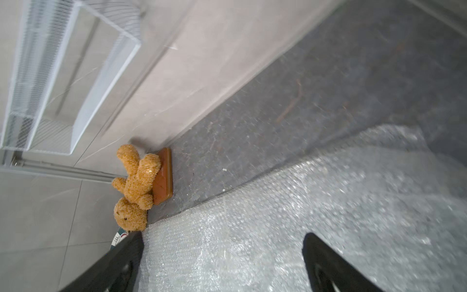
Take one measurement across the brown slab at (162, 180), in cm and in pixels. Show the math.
True size ≈ 19.2 cm
Edge pixels: (162, 149), (162, 202)
Apparent size = 202 - 149 = 53 px
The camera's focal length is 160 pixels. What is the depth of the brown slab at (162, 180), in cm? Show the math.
Distance from the camera = focal length * true size / apparent size = 160 * 19.2 / 53 = 58.0 cm
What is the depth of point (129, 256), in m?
0.08
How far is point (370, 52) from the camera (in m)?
0.32
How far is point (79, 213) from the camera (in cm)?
71.9
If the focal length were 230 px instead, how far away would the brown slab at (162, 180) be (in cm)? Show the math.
Distance from the camera = focal length * true size / apparent size = 230 * 19.2 / 53 = 83.3 cm
